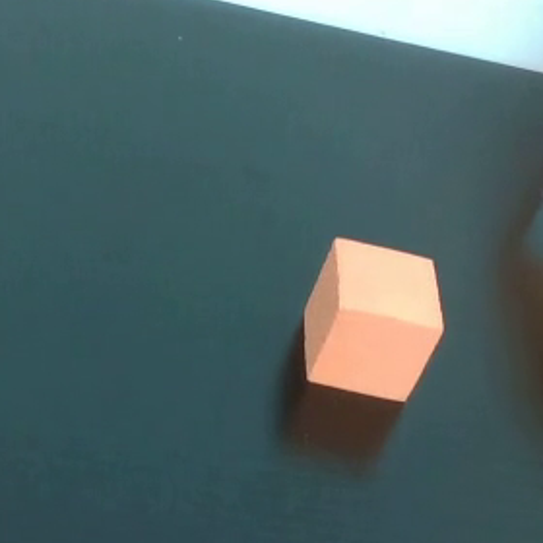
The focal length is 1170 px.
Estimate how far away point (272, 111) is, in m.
0.559
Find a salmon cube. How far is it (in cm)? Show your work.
Position in the image: (373, 317)
Endpoints: (356, 393), (390, 249)
Size in pixels = √((390 - 356)² + (393 - 249)²) = 148 px
Real size ≈ 5.3 cm
Distance from the camera = focal length · real size / size in pixels = 1170 · 5.3 / 148 = 41.9 cm
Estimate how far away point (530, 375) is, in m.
0.452
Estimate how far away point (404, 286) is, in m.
0.410
